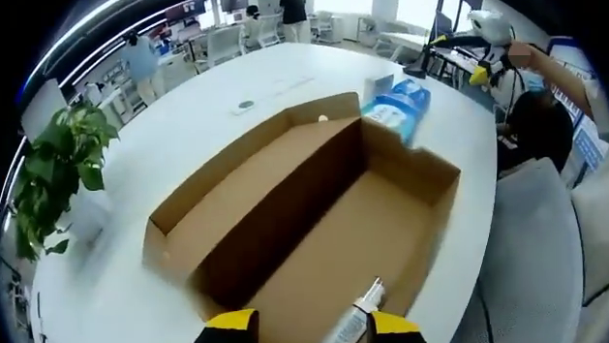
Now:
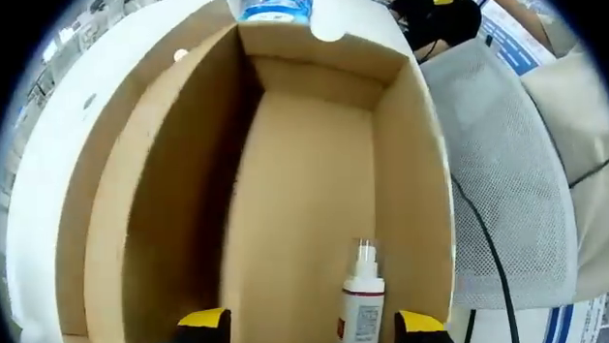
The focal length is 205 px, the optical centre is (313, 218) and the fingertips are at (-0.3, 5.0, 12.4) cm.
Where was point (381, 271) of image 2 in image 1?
[382, 306]
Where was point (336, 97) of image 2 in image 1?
[411, 189]
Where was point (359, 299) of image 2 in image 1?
[356, 311]
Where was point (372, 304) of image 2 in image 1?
[361, 318]
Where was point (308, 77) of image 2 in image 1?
[396, 169]
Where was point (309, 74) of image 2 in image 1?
[397, 167]
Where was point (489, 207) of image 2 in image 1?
[502, 323]
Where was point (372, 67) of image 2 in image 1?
[435, 175]
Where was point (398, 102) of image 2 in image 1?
[443, 205]
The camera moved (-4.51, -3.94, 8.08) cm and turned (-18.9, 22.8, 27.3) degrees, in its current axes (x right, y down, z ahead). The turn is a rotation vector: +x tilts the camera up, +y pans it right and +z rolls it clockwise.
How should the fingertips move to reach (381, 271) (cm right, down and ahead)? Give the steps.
Match in image 1: (382, 306)
Lens distortion: too large to triangulate
Depth ≈ 15.3 cm
Right of the camera ≈ 5.4 cm
Down from the camera ≈ 4.2 cm
Offset = (right, down, depth) − fingertips = (5.4, 4.2, 15.3) − (-0.3, 5.0, 12.4) = (5.7, -0.8, 2.9) cm
Between the fingers? no
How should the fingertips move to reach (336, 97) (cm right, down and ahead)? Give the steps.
Match in image 1: (411, 189)
Lens distortion: too large to triangulate
Depth ≈ 18.9 cm
Right of the camera ≈ 2.4 cm
Down from the camera ≈ -12.9 cm
Offset = (right, down, depth) − fingertips = (2.4, -12.9, 18.9) − (-0.3, 5.0, 12.4) = (2.7, -17.9, 6.5) cm
Between the fingers? no
